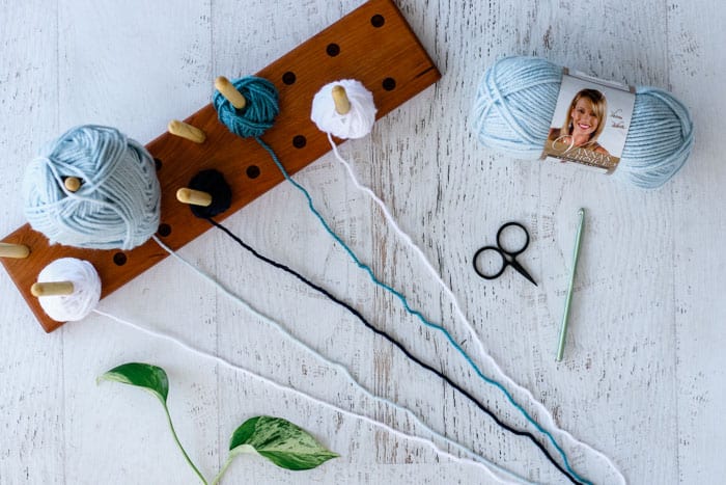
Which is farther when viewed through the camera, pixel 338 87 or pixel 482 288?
pixel 482 288

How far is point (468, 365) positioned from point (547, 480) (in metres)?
0.16

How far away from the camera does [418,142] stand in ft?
2.84

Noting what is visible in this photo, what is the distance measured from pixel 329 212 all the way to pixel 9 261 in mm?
370

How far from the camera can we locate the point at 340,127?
796mm

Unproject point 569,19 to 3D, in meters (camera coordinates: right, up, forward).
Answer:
(0.24, 0.26, 0.86)

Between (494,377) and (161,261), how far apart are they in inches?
16.3

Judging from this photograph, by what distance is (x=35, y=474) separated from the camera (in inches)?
34.8

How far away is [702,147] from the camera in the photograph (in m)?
0.85

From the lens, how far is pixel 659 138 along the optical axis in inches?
30.4

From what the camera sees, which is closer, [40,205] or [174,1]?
[40,205]

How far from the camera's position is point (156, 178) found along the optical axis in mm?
805

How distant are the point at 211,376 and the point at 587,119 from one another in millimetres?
515

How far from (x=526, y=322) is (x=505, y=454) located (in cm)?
15

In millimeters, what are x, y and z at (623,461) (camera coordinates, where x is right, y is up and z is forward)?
(300, -252, 848)

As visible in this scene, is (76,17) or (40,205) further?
(76,17)

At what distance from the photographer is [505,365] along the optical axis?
0.86 m

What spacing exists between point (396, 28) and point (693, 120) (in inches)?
14.1

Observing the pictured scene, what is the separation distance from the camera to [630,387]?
85 cm

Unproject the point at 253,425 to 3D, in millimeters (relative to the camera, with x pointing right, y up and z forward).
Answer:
(-127, -212, 858)

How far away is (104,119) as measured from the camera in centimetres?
88
